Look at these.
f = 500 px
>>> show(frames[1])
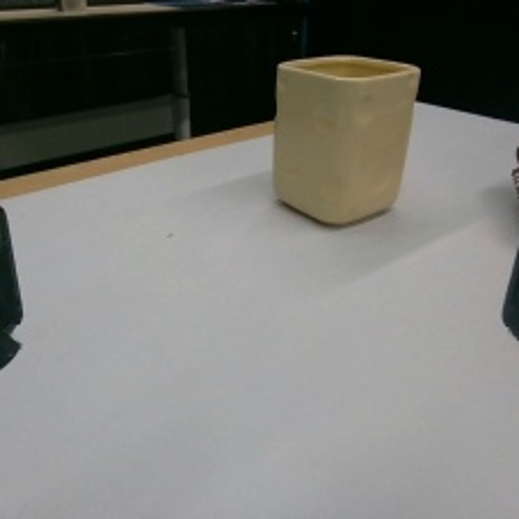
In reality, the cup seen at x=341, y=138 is 10 centimetres wide.
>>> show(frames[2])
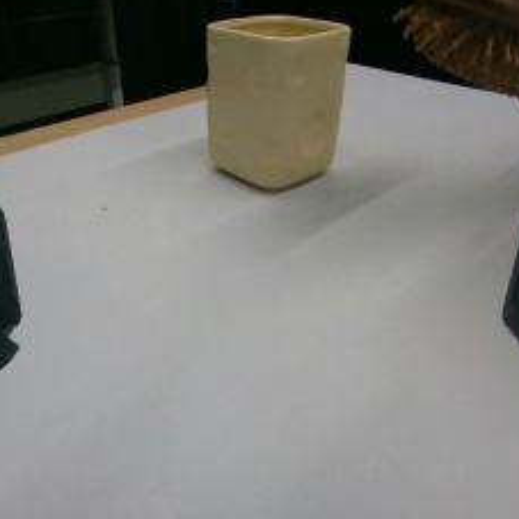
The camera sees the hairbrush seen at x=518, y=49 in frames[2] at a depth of 24 centimetres.
